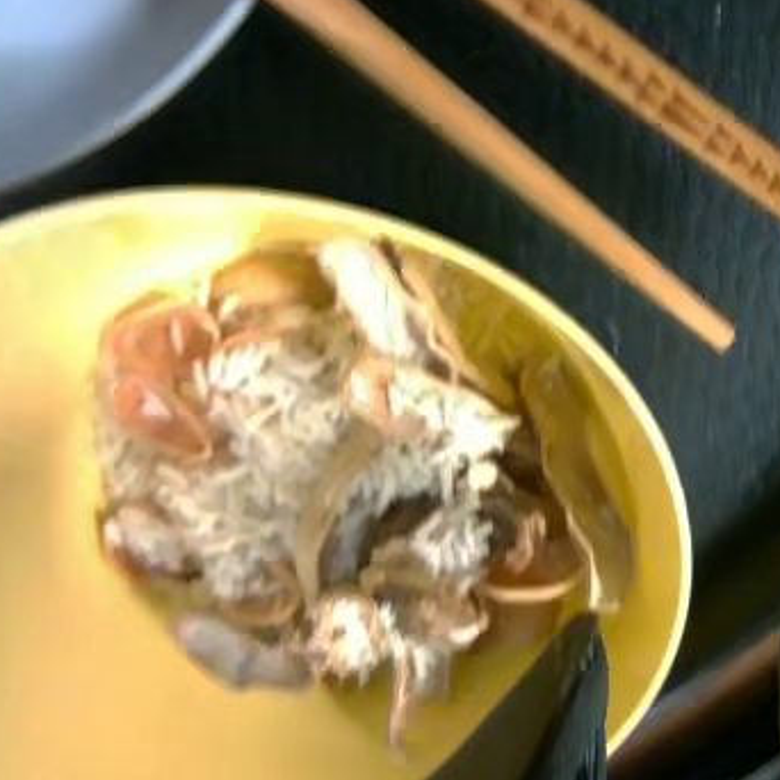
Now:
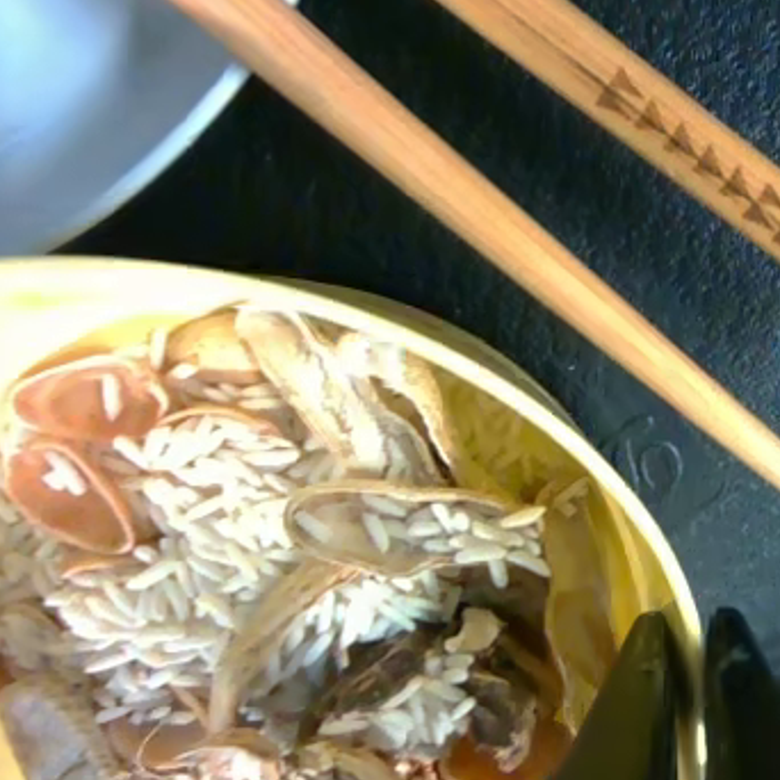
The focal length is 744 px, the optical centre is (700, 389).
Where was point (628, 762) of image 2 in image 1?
on the gripper
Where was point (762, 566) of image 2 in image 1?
[687, 425]
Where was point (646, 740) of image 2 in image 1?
on the gripper
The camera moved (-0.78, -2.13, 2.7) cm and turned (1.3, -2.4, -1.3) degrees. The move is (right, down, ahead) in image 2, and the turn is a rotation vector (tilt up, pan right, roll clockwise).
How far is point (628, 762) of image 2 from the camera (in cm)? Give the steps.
Match in image 1: it moves with the camera, so can't triangulate
Depth: about 5.9 cm
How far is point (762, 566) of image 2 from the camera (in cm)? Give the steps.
Match in image 1: (687, 425)
Lens distortion: small
With the camera's turn undone = (687, 425) rotated by (-1.3, 2.4, 1.3) degrees = (717, 442)
Parallax in y = 442 - 566 = -124 px
Pixels from centre = 442 - 389 = 53 px
Depth = (focal length * move down - pixels from centre * move ahead) / parallax = (744 * (-2.13) - 53 * 2.7) / (-124) = (-1584.72 - 143.1) / (-124) = -1727.82 / (-124) = 13.9 cm
